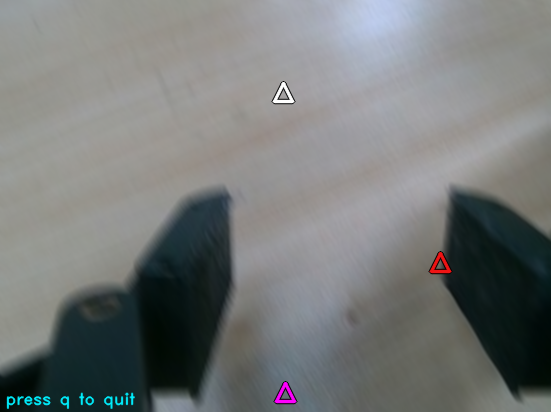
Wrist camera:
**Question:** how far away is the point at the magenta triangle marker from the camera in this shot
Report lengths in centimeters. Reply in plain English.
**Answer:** The camera is 10.5 centimetres from the point at the magenta triangle marker.

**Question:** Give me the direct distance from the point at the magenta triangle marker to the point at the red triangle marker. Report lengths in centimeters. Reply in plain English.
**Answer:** Just about 5.4 centimetres.

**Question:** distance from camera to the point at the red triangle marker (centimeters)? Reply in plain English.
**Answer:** The depth is 11.9 centimetres.

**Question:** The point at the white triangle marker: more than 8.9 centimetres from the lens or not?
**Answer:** Yes

